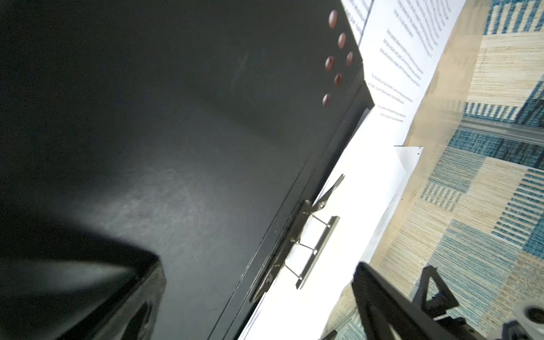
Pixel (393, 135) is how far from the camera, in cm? 25
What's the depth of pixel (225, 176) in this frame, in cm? 10
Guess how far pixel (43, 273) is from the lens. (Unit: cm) 7
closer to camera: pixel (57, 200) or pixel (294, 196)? pixel (57, 200)
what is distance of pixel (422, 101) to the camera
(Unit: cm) 27
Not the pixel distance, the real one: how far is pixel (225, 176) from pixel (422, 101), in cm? 31
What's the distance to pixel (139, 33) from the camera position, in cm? 6
